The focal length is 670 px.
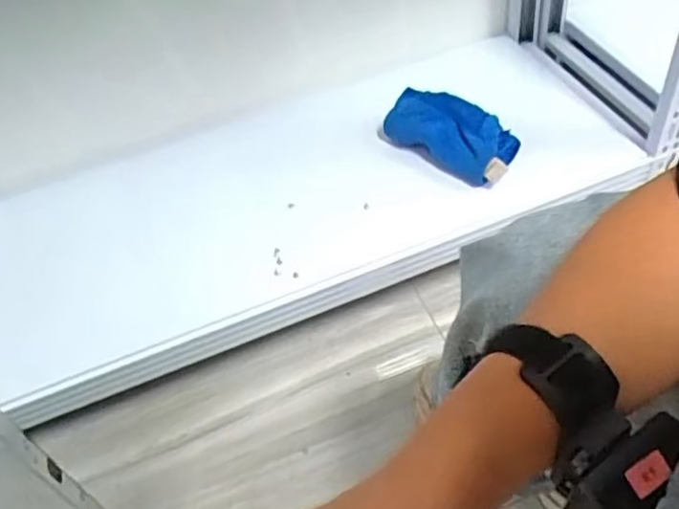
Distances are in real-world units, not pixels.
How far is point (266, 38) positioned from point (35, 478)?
70.7 centimetres

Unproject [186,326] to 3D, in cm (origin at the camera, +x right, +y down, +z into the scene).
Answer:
(-28.5, 13.5, 124.2)

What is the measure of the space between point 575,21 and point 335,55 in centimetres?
43.3

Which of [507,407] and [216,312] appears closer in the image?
[507,407]

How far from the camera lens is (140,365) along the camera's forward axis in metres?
0.839

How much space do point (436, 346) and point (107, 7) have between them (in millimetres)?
641

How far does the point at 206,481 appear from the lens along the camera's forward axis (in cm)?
85.4

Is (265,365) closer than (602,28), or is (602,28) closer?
(265,365)

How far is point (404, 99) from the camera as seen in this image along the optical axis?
0.993 metres

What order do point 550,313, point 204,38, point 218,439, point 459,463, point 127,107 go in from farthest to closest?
point 127,107, point 204,38, point 218,439, point 550,313, point 459,463

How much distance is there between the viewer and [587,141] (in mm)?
988

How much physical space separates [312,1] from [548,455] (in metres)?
0.810

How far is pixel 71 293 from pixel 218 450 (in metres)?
0.456

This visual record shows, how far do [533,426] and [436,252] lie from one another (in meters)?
0.604

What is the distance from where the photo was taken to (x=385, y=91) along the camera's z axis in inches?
47.71

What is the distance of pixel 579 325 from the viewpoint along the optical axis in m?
0.302

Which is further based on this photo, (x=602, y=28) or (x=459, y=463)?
(x=602, y=28)

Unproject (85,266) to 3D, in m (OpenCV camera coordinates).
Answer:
(-0.434, 0.020, 1.138)

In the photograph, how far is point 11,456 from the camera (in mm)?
539

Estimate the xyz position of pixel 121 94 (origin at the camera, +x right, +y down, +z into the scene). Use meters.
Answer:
(-0.352, -0.259, 1.077)

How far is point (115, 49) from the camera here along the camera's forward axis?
0.980 metres

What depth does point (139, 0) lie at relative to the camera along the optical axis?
0.877 metres

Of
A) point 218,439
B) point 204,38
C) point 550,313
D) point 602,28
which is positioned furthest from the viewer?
point 602,28
